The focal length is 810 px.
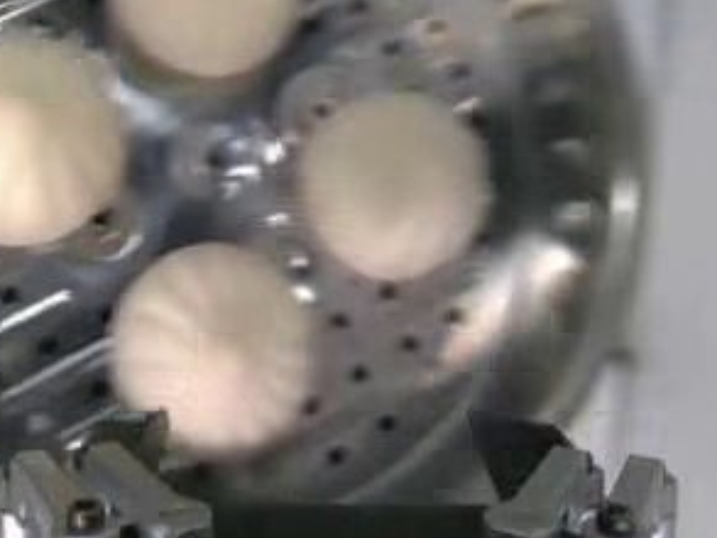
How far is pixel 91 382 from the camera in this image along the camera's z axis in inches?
11.48

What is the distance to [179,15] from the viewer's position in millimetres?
287

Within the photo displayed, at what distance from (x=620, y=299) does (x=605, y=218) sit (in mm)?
29

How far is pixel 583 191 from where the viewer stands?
12.03 inches

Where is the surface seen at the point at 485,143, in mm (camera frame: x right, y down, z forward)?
(51, -52, 337)

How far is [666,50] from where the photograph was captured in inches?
23.34

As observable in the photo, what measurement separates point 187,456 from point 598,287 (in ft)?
0.510

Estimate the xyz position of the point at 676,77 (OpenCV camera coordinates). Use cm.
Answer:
(22.1, -13.4, 58.3)

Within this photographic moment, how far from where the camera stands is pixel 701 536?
528 millimetres

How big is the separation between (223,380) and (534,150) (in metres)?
0.154

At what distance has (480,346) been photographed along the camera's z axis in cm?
33.3

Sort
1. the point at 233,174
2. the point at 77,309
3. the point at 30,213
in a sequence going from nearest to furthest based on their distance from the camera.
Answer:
the point at 30,213 → the point at 77,309 → the point at 233,174

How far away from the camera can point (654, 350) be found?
1.763 ft

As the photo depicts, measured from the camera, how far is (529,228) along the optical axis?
1.072 ft

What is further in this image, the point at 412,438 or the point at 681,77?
the point at 681,77

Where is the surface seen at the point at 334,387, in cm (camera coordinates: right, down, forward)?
(-1.0, 4.7, 32.3)

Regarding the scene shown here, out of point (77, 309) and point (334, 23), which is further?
point (334, 23)

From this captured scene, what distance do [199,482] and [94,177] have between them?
0.118 metres

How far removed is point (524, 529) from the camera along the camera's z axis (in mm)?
154

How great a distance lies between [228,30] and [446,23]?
0.098m

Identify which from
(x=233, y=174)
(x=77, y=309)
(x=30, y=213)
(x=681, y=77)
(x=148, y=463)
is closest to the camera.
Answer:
(x=148, y=463)

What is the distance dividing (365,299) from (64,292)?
11.7 centimetres
